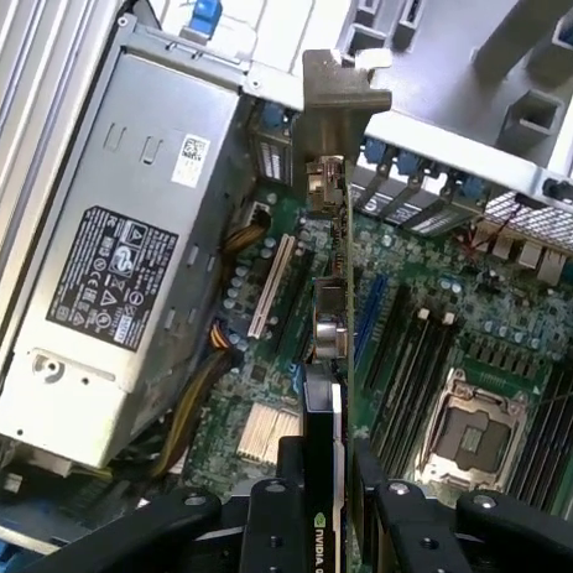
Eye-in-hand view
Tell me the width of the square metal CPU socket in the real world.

76 mm

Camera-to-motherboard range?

398 mm

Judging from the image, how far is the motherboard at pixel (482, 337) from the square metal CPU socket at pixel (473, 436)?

81 mm

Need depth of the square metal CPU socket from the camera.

396 mm

